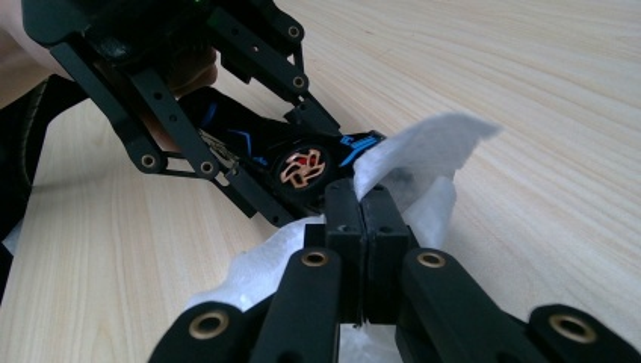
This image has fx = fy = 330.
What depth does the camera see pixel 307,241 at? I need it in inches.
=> I'd say 3.4in.
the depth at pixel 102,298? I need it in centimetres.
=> Pixel 102,298 sits about 19.1cm away.
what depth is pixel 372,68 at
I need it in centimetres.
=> The camera is 26.5cm from pixel 372,68.
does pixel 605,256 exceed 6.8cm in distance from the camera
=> yes
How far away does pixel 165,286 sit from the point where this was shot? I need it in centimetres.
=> Close to 18.3cm.
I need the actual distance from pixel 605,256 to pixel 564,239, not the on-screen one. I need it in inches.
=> Looks like 0.5in.
